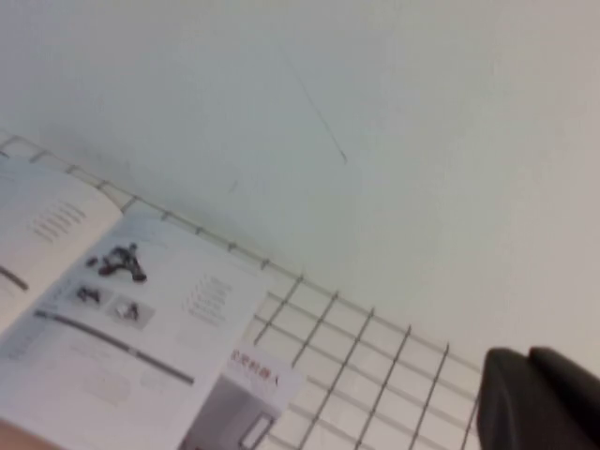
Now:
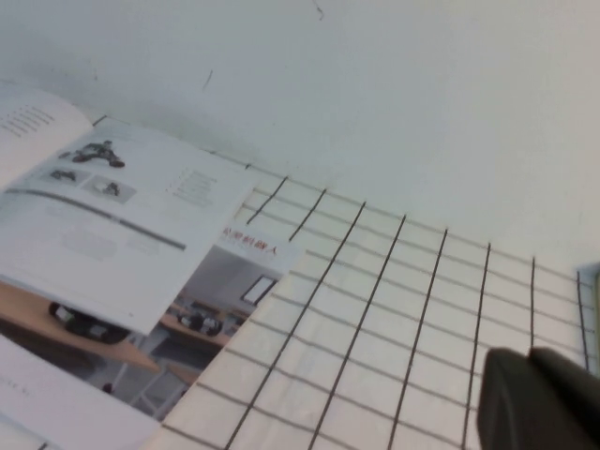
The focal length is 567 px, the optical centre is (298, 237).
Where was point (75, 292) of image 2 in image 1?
[91, 445]
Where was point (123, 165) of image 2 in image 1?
[145, 278]
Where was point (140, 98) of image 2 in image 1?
[166, 189]
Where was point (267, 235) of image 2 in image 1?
[273, 358]
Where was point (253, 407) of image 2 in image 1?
out of view
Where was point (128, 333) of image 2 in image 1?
out of view
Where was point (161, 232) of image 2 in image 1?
[173, 363]
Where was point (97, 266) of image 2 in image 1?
[112, 413]
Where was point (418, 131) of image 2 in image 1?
[426, 264]
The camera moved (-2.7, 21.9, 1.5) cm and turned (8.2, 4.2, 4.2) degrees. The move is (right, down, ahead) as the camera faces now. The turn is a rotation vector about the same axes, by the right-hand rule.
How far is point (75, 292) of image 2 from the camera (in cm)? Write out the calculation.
In image 1: (91, 445)
Lens distortion: small
Without the rotation = (91, 445) rotated by (-8.2, -4.2, -4.2) degrees = (47, 569)
Parallax in y = 569 − 292 = 277 px
Pixels from centre = 569 − 237 = 332 px
Depth = (focal length × move down − pixels from centre × move ahead) ÷ parallax = (567 × 21.9 − 332 × 1.5) ÷ 277 = (12417.3 − 498) ÷ 277 = 11919.3 ÷ 277 = 43.0 cm
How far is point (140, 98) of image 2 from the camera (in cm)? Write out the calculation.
In image 1: (166, 189)
Lens distortion: small
Without the rotation = (166, 189) rotated by (-8.2, -4.2, -4.2) degrees = (121, 282)
Parallax in y = 282 − 98 = 184 px
Pixels from centre = 282 − 237 = 45 px
Depth = (focal length × move down − pixels from centre × move ahead) ÷ parallax = (567 × 21.9 − 45 × 1.5) ÷ 184 = (12417.3 − 67.5) ÷ 184 = 12349.8 ÷ 184 = 67.1 cm
